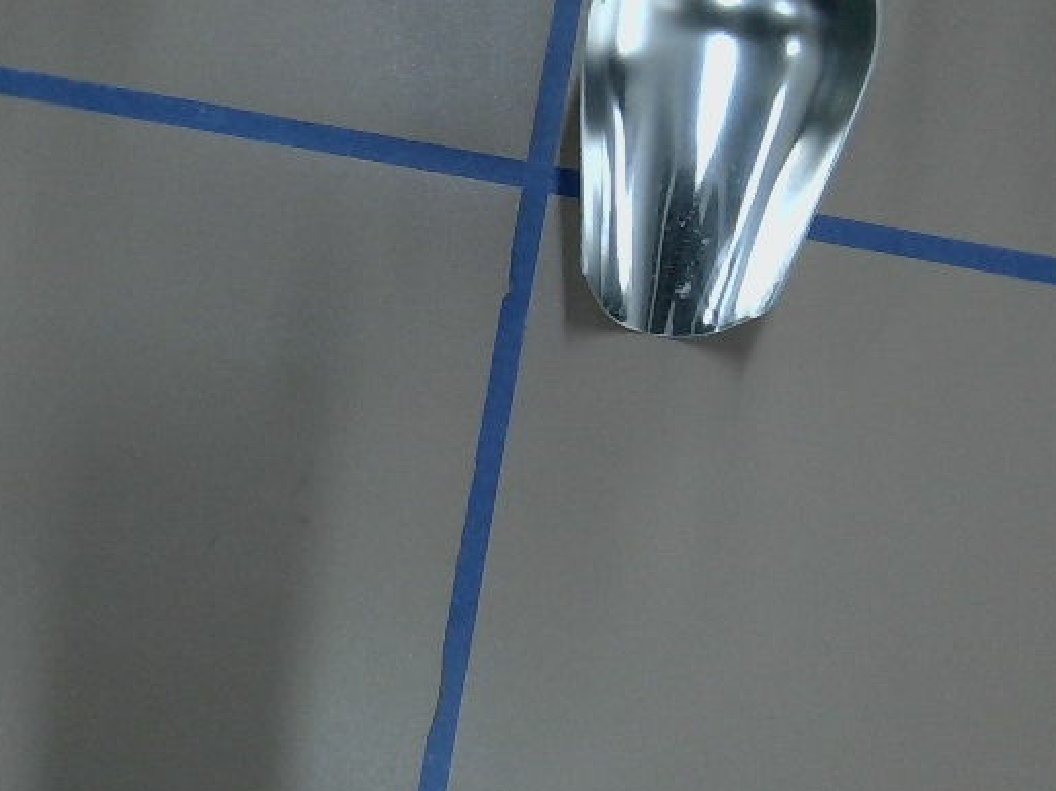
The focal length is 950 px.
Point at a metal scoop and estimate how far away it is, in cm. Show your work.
Position in the image: (720, 134)
Endpoints: (581, 143), (845, 143)
Span in the image = 845 − 581 = 264 px
Real span ≈ 8.8 cm
Depth = focal length × real span ÷ span in the image = 950 × 8.8 ÷ 264 = 31.7 cm
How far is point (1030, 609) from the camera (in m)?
0.35
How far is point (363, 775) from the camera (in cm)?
34.3
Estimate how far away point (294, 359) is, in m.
0.34
